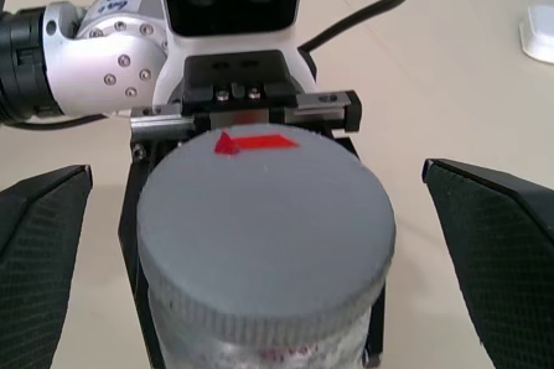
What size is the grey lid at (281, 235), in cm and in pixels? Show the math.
True size ~ 4.6 cm
Edges: (138, 235), (394, 235)
Size in the image = 394 - 138 = 256 px
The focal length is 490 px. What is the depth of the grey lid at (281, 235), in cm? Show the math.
Depth = focal length * true size / size in the image = 490 * 4.6 / 256 = 8.8 cm
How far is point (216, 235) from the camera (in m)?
0.085
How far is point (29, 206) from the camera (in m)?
0.076
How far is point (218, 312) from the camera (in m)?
0.073
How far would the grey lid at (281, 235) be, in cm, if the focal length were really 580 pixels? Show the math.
Depth = focal length * true size / size in the image = 580 * 4.6 / 256 = 10.4 cm
